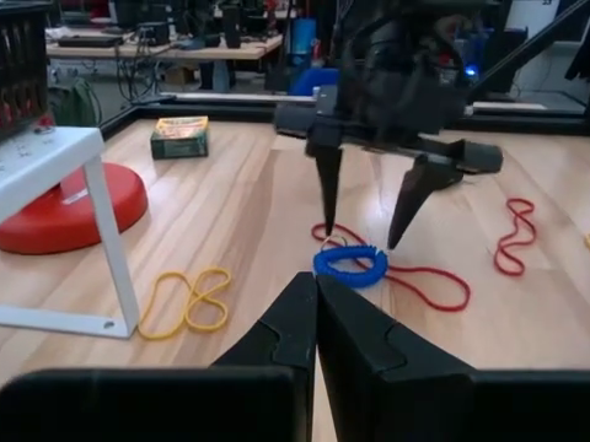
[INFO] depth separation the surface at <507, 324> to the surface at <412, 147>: 45 millimetres
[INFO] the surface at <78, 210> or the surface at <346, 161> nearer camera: the surface at <78, 210>
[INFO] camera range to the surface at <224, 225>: 380 millimetres
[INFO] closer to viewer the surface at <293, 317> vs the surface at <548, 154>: the surface at <293, 317>
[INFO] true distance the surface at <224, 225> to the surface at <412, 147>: 183 millimetres
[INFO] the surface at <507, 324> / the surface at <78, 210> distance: 354 millimetres
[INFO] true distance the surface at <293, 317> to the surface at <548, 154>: 590 millimetres
